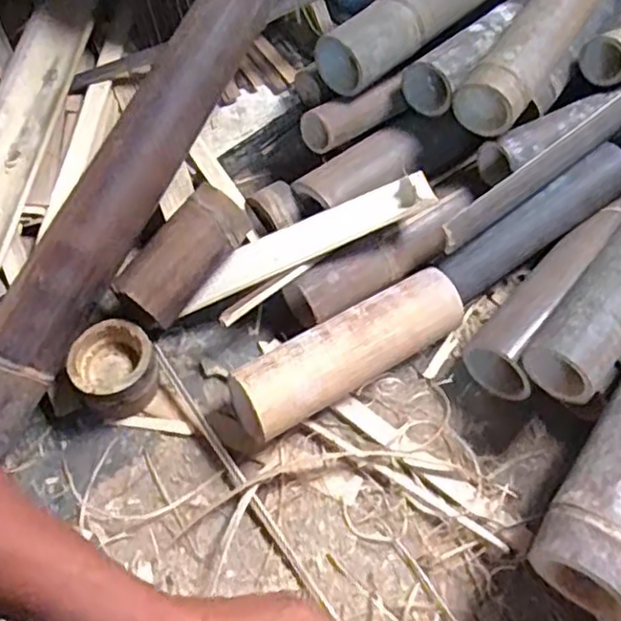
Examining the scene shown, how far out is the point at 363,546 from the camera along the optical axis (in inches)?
24.79

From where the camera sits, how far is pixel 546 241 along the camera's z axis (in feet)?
2.39

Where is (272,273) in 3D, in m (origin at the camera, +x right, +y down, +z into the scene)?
(-0.038, -0.038, 0.671)

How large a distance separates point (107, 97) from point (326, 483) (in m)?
0.49

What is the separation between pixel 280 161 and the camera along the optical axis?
83.6 centimetres

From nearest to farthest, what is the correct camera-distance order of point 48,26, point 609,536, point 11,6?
point 609,536, point 48,26, point 11,6

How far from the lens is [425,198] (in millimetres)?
657

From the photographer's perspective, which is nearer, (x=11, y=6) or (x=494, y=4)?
(x=494, y=4)

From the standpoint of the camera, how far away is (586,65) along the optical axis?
2.445 feet

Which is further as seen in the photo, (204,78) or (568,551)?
(204,78)

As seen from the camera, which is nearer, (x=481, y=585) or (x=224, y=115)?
(x=481, y=585)

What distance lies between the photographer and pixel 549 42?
68.3 centimetres

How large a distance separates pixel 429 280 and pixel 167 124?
30.3cm

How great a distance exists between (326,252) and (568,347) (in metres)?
0.24

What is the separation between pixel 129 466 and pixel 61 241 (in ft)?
0.72

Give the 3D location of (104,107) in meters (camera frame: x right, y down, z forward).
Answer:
(-0.236, -0.233, 0.746)

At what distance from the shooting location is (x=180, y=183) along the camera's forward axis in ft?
2.43

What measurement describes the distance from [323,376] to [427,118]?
0.32 metres

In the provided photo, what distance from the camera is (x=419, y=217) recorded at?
0.72 m

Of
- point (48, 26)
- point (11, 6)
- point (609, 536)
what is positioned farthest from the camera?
point (11, 6)

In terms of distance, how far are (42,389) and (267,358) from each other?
20.3 cm

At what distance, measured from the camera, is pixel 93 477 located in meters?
0.64

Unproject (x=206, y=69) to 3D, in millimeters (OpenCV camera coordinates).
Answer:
(-104, -241, 646)
